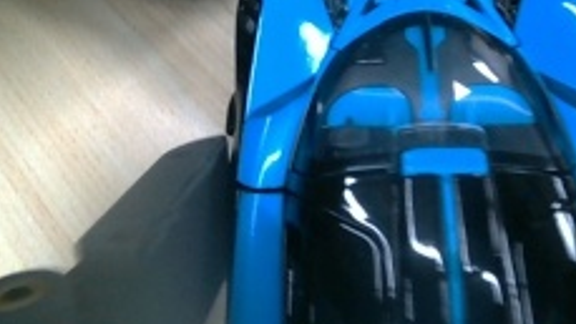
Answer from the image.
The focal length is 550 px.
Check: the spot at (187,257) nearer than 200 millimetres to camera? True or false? true
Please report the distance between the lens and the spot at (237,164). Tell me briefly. From where the picture was taken, the spot at (237,164) is about 83 millimetres away.
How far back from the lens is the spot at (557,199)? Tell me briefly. The spot at (557,199) is at a depth of 69 millimetres.
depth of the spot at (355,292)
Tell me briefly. In this image, the depth of the spot at (355,292) is roughly 68 millimetres.
